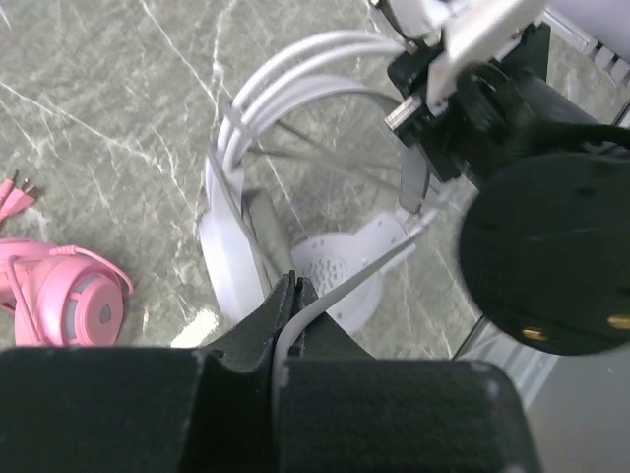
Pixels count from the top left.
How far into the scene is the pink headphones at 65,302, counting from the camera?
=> Approximately 31.0 cm
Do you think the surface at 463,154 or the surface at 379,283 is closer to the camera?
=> The surface at 463,154
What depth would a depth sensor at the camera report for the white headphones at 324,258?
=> Approximately 43.2 cm
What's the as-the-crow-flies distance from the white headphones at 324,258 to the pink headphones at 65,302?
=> Approximately 24.8 cm
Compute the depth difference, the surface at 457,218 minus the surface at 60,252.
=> Approximately 12.6 cm
